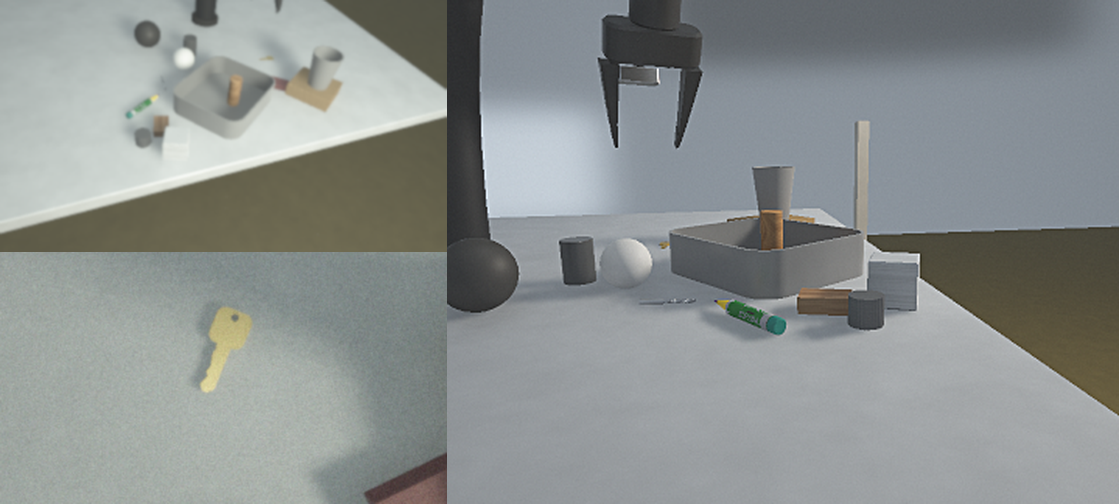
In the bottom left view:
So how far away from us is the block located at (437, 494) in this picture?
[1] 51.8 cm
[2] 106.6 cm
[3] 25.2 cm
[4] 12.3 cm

3

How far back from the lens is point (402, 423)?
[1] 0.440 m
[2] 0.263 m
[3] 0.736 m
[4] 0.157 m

2

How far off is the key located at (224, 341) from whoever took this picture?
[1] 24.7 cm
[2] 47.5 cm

1

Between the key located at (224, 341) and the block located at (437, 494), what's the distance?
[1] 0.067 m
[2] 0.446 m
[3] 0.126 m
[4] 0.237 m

3

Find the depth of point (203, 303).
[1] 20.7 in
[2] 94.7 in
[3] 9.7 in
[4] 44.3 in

3

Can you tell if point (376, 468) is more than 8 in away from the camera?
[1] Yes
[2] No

1

